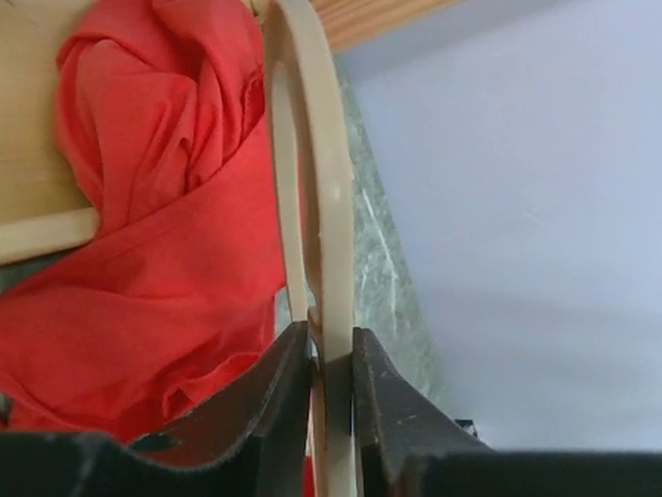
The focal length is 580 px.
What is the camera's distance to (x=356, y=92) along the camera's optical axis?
2.046 ft

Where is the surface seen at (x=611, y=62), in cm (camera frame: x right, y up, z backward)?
(24.5, 16.2, -49.8)

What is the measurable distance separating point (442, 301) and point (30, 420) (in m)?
0.475

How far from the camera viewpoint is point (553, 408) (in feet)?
2.093

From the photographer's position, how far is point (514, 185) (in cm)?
57.6

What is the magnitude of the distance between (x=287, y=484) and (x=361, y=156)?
52.1 centimetres

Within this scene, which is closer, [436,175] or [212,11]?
[212,11]

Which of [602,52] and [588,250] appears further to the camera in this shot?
[588,250]

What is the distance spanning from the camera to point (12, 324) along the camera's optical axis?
26.5cm

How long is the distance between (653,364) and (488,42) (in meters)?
0.358

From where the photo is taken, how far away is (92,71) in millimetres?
298

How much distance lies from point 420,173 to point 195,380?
38.3 centimetres

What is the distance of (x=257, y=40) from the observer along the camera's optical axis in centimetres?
40.0

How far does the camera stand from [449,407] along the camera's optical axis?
0.682m

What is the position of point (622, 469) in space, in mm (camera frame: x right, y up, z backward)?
(17, -13, -31)

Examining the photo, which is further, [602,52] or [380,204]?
[380,204]

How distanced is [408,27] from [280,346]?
1.742ft

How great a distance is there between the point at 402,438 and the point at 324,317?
0.047 m

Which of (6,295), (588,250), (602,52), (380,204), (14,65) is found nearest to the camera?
(6,295)

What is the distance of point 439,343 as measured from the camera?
0.685 metres

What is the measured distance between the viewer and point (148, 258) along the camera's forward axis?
28.4 centimetres

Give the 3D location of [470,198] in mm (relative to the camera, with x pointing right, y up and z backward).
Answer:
(147, 52, -605)

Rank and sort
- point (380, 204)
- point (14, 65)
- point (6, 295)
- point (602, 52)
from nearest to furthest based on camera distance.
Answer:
point (6, 295) < point (14, 65) < point (602, 52) < point (380, 204)
